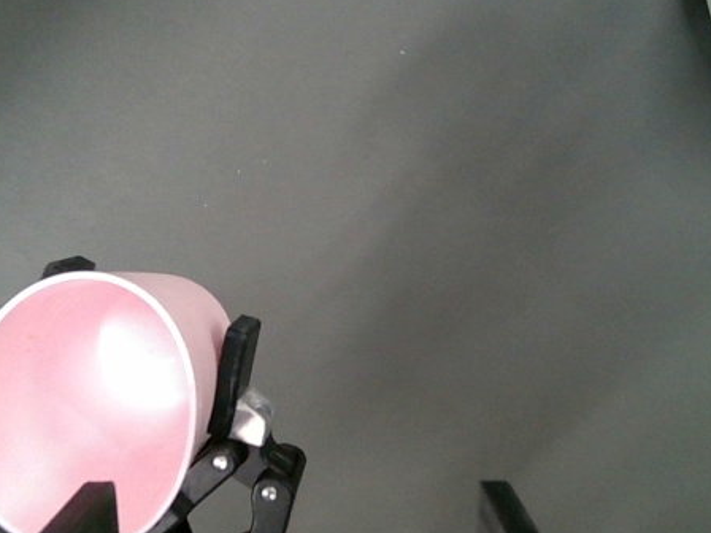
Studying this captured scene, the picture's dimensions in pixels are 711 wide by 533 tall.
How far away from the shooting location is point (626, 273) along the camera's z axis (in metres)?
0.571

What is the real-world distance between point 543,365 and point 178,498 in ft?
1.516

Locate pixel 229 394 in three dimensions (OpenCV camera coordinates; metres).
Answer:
(-0.044, 0.044, 0.211)

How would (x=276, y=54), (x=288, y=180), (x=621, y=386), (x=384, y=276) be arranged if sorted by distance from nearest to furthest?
(x=276, y=54)
(x=288, y=180)
(x=384, y=276)
(x=621, y=386)

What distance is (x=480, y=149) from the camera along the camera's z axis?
52.5 cm

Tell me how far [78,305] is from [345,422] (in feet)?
1.424

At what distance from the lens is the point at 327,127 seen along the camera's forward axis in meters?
0.512

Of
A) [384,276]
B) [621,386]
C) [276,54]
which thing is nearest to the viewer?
[276,54]

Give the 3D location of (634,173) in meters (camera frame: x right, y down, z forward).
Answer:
(0.238, -0.079, 0.538)

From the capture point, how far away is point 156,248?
542 mm

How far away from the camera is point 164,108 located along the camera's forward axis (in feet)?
1.643

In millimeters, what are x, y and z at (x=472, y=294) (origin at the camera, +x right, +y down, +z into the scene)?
(107, 26, 571)

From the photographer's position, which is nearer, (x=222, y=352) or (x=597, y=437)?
(x=222, y=352)

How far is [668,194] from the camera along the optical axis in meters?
0.546

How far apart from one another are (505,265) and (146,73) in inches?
13.70

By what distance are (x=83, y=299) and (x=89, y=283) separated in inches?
0.71

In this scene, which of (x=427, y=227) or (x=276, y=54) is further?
(x=427, y=227)

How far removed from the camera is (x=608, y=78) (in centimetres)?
50.9

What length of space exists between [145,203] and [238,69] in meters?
0.141

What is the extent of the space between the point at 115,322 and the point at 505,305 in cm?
41.9

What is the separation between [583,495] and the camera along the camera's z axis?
660 millimetres

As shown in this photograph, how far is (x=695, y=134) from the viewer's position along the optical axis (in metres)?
0.529
